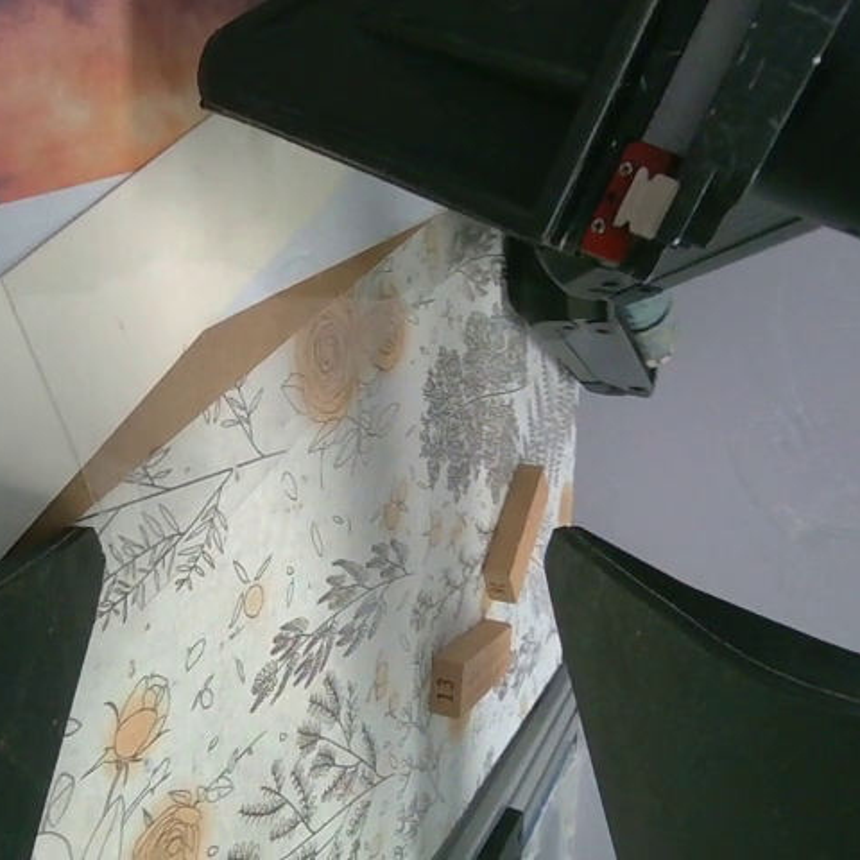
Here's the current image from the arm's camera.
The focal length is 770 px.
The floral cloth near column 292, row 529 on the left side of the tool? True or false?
true

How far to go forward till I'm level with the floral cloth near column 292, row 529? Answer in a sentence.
The floral cloth near column 292, row 529 lies ahead of the gripper tips, along the gripper axis, by 42 mm.

